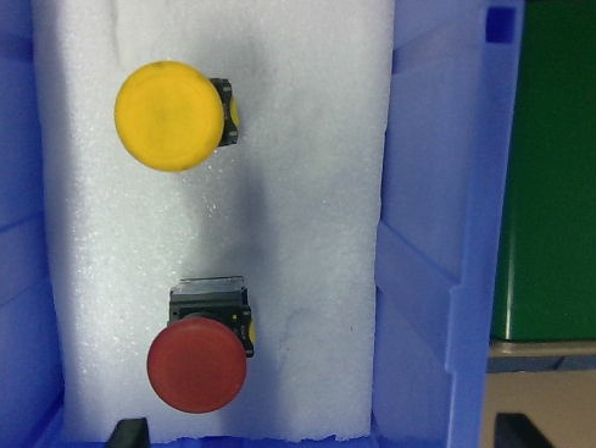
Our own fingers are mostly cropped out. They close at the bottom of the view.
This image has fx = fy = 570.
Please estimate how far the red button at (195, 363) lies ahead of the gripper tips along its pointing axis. 56 mm
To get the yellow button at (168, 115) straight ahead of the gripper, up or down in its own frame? Up
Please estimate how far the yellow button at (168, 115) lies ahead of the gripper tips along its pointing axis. 48 mm
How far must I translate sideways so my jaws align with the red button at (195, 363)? Left 43 mm
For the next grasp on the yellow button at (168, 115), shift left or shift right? Left
